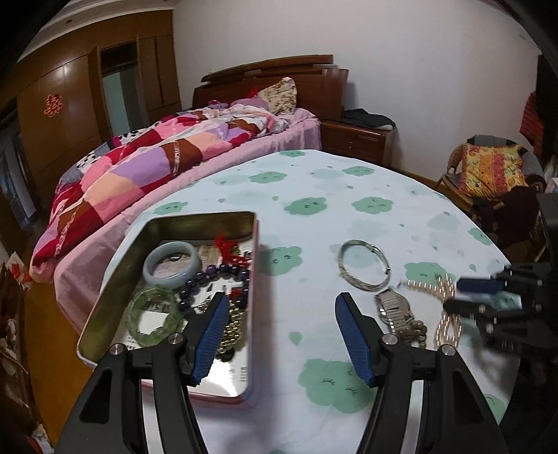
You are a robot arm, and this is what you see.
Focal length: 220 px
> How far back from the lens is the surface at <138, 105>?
About 223.3 cm.
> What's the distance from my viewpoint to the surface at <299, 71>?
It's roughly 145.6 cm from the lens.
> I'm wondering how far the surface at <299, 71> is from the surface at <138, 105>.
About 251.0 cm apart.
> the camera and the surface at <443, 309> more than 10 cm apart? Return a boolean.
true
